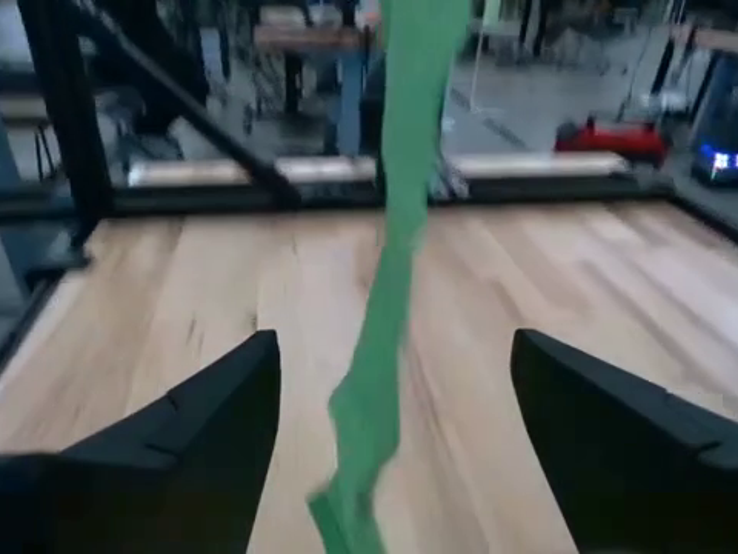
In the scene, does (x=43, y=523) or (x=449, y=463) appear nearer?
(x=43, y=523)

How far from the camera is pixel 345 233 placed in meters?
0.57

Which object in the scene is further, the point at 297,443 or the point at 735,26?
the point at 735,26

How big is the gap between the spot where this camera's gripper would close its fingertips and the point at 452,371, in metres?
0.29

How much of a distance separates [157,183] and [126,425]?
0.62 metres

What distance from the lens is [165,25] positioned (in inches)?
86.26

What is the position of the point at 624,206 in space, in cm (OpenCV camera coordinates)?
(33.5, -9.2, 65.9)

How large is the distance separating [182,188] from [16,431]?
373 mm

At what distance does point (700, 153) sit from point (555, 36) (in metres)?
2.43

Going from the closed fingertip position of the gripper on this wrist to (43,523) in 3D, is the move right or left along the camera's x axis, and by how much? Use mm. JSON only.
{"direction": "left", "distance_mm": 29}

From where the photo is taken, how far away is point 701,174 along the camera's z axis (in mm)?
3049

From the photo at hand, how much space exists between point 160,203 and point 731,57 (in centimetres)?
374.2

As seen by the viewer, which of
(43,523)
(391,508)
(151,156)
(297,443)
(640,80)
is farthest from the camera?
(640,80)

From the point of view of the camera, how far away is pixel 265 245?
0.54 meters

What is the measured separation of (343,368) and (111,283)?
0.811 feet

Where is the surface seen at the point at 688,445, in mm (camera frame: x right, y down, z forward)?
(39, 21, 62)

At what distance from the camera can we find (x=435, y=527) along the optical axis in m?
0.28

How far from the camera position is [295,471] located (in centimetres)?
30.2

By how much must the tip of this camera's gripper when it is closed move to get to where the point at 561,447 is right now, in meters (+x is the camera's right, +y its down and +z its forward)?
(0.027, 0.012, -0.023)

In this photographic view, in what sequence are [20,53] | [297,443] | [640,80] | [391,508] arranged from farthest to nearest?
[640,80] → [20,53] → [297,443] → [391,508]

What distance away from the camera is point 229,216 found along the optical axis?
0.59 m

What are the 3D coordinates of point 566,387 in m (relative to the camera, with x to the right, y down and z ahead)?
(0.033, 0.018, 0.084)

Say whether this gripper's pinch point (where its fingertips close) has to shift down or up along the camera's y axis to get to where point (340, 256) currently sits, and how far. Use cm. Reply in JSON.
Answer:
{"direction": "up", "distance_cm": 4.0}

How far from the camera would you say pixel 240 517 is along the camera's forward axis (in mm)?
79

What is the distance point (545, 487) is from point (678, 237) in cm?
42.4

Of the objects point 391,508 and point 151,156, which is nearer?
point 391,508

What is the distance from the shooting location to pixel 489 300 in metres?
0.47
